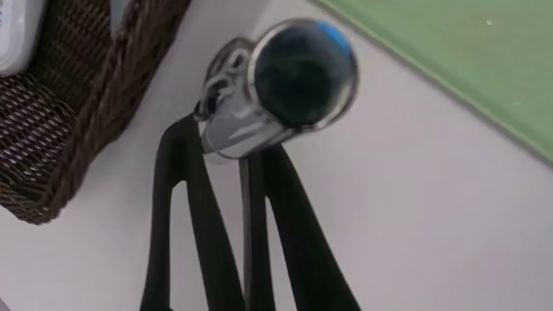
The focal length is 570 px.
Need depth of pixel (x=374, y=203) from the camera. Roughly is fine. Close to 35 centimeters.
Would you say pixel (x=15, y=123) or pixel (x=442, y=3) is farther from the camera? It's pixel (x=15, y=123).
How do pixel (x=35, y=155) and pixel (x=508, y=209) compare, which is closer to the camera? It looks like pixel (x=508, y=209) is nearer.
